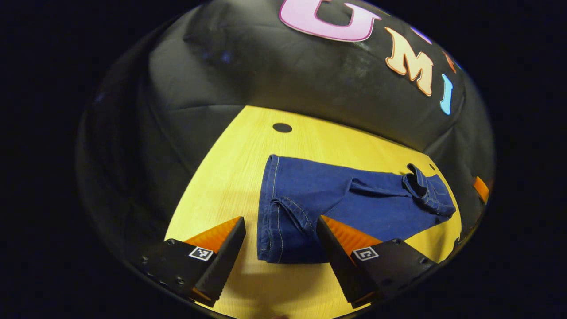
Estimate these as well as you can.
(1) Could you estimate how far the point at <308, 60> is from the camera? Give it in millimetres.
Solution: approximately 308 millimetres
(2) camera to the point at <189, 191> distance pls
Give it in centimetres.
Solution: approximately 15.8 centimetres
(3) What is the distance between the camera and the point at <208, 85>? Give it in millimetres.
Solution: approximately 365 millimetres
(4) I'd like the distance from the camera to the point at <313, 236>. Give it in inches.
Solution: approximately 5.7 inches
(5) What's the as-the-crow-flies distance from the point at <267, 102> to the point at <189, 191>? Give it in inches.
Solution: approximately 15.7 inches
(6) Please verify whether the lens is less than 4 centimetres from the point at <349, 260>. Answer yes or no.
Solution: no
